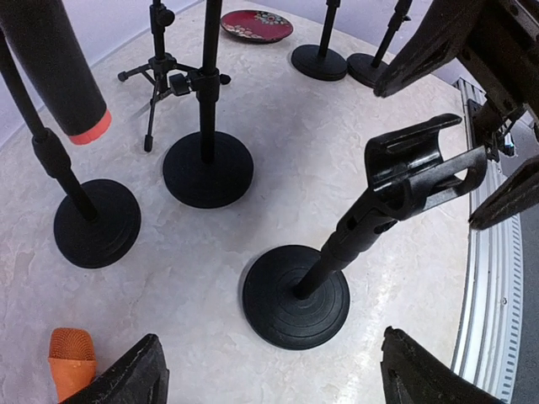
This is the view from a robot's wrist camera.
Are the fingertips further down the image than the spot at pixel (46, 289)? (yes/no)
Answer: Yes.
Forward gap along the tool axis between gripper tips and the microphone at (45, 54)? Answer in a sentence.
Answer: The approach-axis offset between the TCP and the microphone at (45, 54) is 6.5 cm.
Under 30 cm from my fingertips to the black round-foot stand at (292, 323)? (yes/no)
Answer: yes
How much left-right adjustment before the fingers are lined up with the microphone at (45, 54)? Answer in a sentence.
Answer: The lateral move that lines the hand up with the microphone at (45, 54) is 11.2 cm to the left.
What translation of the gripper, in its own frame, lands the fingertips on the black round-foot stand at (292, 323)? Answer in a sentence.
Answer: In the end effector's own frame, reaching the black round-foot stand at (292, 323) takes a move of 2.1 cm to the right, 13.8 cm down and 13.1 cm forward.
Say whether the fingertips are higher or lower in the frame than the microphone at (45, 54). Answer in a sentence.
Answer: In the frame, the fingertips appear lower than the microphone at (45, 54).
